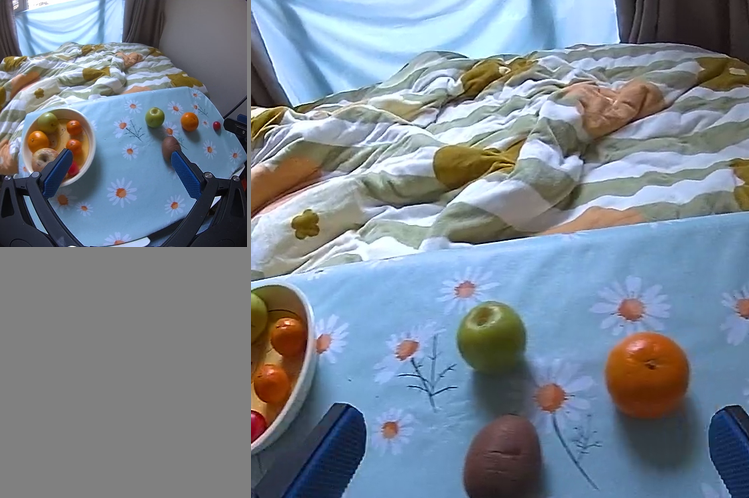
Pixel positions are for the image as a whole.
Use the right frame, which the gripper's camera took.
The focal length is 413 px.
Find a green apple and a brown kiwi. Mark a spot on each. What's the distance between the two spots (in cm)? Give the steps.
Green apple: at (491, 337), depth ≈ 28.3 cm
Brown kiwi: at (503, 461), depth ≈ 23.8 cm
Gap across the image ≈ 7.4 cm
Depth gap = 28.3 - 23.8 = 4.5 cm
Total distance = √(gap across the image² + depth gap²) = √(7.4² + 4.5²) = 8.7 cm
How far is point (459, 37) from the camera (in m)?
1.27
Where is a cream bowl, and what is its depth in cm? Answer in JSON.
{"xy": [306, 366], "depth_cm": 30.6}
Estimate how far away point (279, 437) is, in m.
0.31
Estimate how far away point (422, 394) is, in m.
0.32
